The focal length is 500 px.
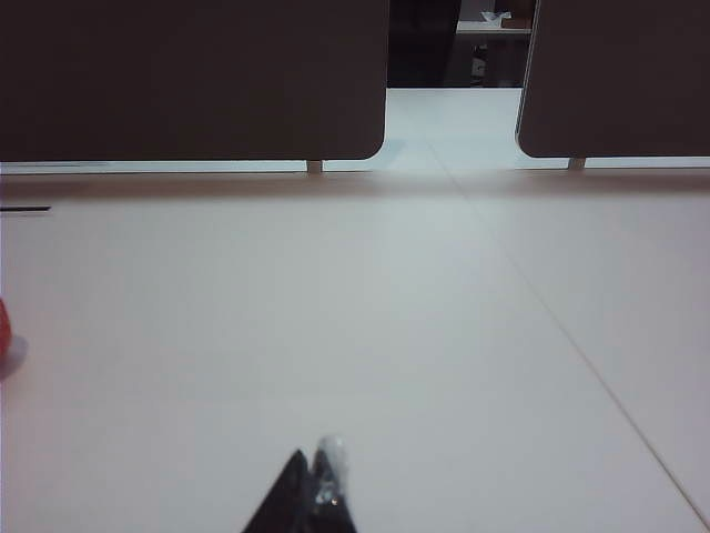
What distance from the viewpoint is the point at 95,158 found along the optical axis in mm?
711

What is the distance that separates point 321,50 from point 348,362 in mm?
457

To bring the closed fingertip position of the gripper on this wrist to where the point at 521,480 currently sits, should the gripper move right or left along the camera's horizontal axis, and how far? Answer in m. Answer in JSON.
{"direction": "right", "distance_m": 0.098}

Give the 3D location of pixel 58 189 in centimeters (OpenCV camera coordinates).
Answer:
(-40.4, -10.1, 67.7)

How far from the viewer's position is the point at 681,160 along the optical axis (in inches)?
33.49

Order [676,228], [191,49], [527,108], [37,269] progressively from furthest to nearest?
[527,108]
[191,49]
[676,228]
[37,269]

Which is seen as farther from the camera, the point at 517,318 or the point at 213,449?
the point at 517,318

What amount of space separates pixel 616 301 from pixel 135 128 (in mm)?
627

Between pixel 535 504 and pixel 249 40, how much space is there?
606 mm

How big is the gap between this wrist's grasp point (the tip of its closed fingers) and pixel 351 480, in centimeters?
20.1

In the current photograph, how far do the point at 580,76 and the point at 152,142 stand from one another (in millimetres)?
608

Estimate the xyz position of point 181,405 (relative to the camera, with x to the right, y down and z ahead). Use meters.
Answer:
(-0.116, 0.091, 0.327)

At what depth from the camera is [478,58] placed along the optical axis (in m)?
4.469

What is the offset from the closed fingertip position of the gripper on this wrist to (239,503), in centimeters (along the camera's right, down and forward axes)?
(-5.5, 8.8, 17.0)

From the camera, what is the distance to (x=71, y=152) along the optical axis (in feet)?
2.310

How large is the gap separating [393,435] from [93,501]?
0.546ft

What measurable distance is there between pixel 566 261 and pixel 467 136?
0.527 metres

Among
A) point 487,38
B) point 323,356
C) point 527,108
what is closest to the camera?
point 323,356

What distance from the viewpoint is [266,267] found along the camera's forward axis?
496 millimetres

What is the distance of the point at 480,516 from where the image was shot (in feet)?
0.859

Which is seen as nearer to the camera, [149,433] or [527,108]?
[149,433]

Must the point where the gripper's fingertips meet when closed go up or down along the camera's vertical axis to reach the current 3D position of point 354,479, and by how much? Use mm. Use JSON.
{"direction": "down", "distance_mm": 81}

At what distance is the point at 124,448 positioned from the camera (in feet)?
0.973

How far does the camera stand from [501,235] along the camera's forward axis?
571mm

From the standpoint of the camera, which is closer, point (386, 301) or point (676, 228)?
point (386, 301)

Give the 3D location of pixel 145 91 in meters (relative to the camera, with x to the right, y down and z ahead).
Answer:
(-0.284, -0.228, 0.668)

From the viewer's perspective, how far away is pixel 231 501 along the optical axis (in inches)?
10.51
